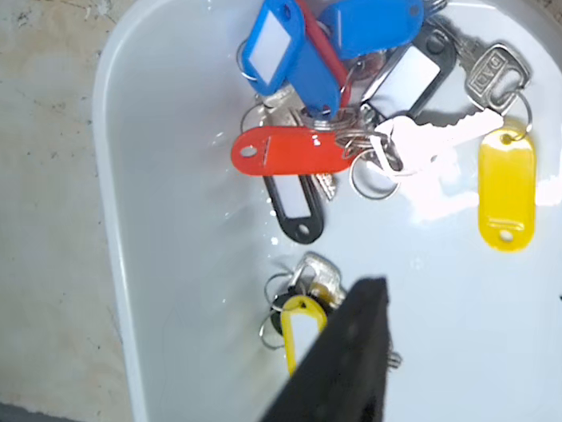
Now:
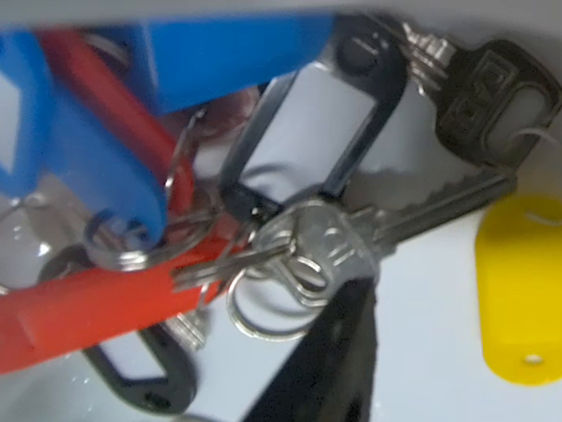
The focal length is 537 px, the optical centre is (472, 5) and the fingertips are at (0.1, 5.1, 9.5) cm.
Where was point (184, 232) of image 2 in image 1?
[344, 116]
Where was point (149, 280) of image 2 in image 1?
[326, 136]
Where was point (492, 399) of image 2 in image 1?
[482, 259]
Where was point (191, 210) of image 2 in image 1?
[348, 106]
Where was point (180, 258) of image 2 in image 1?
[342, 129]
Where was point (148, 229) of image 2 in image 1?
[330, 112]
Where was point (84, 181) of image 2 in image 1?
[303, 87]
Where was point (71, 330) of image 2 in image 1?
[286, 160]
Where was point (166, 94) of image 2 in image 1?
[344, 50]
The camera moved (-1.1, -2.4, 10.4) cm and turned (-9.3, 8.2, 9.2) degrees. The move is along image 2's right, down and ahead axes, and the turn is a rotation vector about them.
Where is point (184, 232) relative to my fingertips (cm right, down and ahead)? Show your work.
Same point in image 1: (344, 116)
Lens distortion: small
With the camera's turn undone = (344, 116) rotated by (9.3, -8.2, -9.2) degrees = (277, 56)
Shift in y = 56 - 232 = -176 px
Pixels from centre = 56 - 5 = 51 px
Depth = (focal length * move down - pixels from centre * move ahead) / shift = (537 * (-2.4) - 51 * 10.4) / (-176) = (-1288.8 - 530.4) / (-176) = -1819.2 / (-176) = 10.3 cm
Right of the camera ~ -5.6 cm
Down from the camera ~ 4.1 cm
From the fingertips = (right, down, depth) - fingertips = (-5.6, 4.1, 10.3) - (0.1, 5.1, 9.5) = (-5.7, -1.0, 0.8) cm
Would the fingertips close on that exact spot? no
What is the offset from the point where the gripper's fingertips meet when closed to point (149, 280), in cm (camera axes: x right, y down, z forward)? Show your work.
Same point in image 1: (326, 136)
Lens distortion: small
With the camera's turn undone = (326, 136) rotated by (9.3, -8.2, -9.2) degrees = (262, 79)
Shift in y = 79 - 280 = -201 px
Pixels from centre = 79 - 5 = 74 px
Depth = (focal length * move down - pixels from centre * move ahead) / shift = (537 * (-2.4) - 74 * 10.4) / (-201) = (-1288.8 - 769.6) / (-201) = -2058.4 / (-201) = 10.2 cm
Right of the camera ~ -6.2 cm
Down from the camera ~ 4.9 cm
From the fingertips = (right, down, depth) - fingertips = (-6.2, 4.9, 10.2) - (0.1, 5.1, 9.5) = (-6.3, -0.2, 0.7) cm
Would the fingertips close on that exact spot? no
